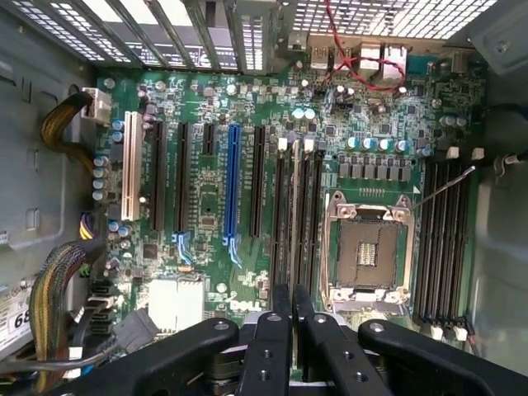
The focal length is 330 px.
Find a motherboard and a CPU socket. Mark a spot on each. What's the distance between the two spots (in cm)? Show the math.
Motherboard: at (205, 207), depth ≈ 26.9 cm
CPU socket: at (368, 248), depth ≈ 27.3 cm
Offset across the image ≈ 14.0 cm
Depth offset = 27.3 - 26.9 = 0.4 cm
Total distance = √(offset across the image² + depth offset²) = √(14.0² + 0.4²) = 14.0 cm
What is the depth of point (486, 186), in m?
0.27
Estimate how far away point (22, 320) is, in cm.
20.6
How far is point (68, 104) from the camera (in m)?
0.20
